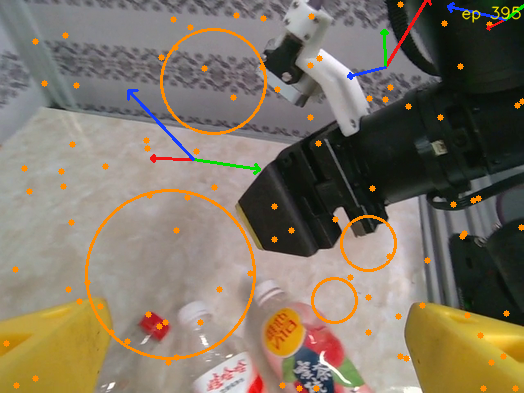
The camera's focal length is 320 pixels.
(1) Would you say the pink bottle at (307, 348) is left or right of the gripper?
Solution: right
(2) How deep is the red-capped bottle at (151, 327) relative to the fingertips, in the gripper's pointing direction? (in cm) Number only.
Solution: 15.8
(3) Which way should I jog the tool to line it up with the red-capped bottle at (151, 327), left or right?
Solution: left
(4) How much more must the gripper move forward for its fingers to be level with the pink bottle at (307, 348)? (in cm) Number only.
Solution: 12.6
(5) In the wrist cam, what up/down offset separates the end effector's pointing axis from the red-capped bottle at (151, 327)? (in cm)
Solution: down 18.1
